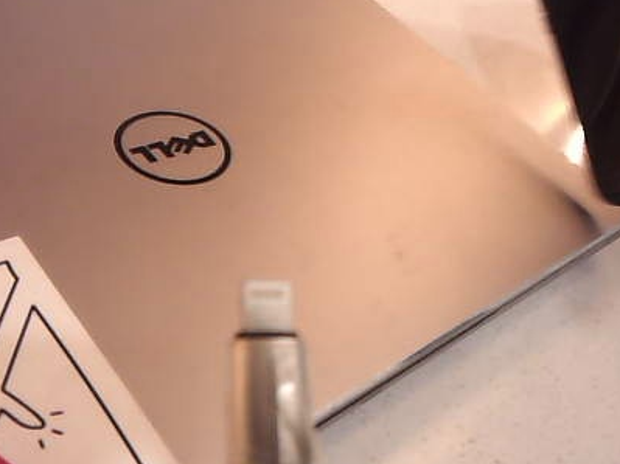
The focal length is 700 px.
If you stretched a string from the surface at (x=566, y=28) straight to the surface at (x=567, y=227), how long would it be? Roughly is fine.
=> roughly 10 cm
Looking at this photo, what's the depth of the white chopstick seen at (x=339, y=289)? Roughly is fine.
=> not in the image
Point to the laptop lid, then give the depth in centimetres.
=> (x=154, y=155), 25 cm
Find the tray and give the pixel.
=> not in this picture
